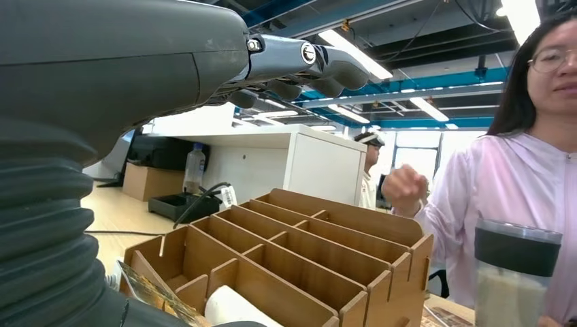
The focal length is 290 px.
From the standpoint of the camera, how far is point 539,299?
1.111 ft

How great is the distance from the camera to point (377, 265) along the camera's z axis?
0.193m

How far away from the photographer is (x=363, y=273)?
0.655 ft
